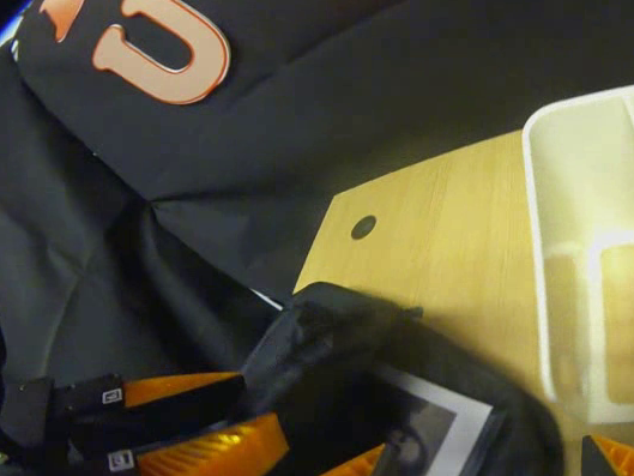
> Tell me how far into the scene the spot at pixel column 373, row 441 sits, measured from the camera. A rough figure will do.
About 332 mm
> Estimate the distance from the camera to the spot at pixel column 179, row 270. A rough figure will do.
About 1034 mm
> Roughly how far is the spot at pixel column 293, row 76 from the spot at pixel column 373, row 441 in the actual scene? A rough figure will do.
About 577 mm
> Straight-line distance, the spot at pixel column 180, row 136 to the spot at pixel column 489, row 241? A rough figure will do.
About 678 mm
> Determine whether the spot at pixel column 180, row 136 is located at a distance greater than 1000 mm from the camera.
No
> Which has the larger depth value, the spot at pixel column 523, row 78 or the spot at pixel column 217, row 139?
The spot at pixel column 217, row 139
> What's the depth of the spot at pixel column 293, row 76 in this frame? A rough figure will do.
About 577 mm
